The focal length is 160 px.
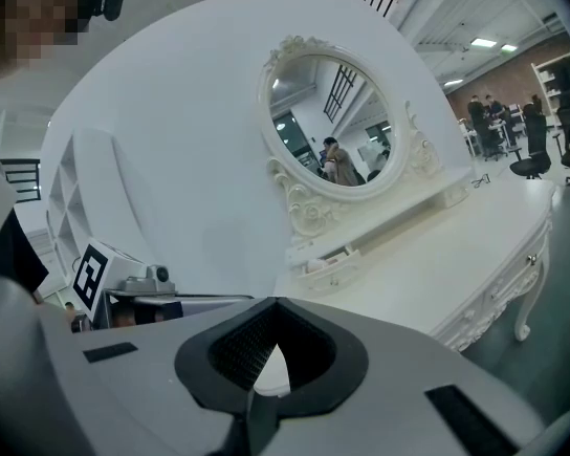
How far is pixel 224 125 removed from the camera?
0.533m

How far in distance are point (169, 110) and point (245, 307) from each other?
891mm

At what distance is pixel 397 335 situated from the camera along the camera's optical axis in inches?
2.12

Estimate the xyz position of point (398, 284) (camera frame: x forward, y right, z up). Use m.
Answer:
(0.299, 0.251, -0.128)

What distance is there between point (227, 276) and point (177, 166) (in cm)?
53.2

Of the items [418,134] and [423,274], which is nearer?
[423,274]

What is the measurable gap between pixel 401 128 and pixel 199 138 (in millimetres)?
811

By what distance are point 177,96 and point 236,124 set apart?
0.365 m

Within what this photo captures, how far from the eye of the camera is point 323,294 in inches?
15.64

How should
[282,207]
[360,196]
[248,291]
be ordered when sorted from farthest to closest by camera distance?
[248,291] → [282,207] → [360,196]

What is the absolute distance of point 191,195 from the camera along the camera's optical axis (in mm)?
599

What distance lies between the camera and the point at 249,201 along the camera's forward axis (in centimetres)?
59.6

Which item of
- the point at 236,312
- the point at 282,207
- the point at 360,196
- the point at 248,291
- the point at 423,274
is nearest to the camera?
the point at 236,312

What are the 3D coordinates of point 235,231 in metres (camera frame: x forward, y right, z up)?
(0.621, -0.201, -0.014)

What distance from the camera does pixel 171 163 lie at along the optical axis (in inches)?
22.60

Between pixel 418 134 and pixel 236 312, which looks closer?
pixel 236 312

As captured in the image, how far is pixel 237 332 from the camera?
0.071 m

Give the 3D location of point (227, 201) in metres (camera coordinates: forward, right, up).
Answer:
(0.599, -0.227, 0.103)

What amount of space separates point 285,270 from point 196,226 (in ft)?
1.385

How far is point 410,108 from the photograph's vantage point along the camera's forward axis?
421 millimetres

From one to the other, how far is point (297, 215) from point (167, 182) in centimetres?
59.3

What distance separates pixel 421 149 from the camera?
459 millimetres
